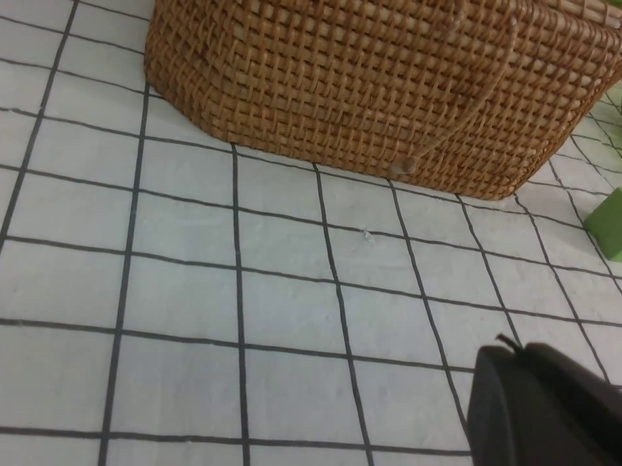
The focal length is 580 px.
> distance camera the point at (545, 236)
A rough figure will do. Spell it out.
fifteen inches
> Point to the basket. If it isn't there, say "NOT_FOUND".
(387, 97)
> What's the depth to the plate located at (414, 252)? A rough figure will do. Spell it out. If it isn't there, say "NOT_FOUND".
NOT_FOUND
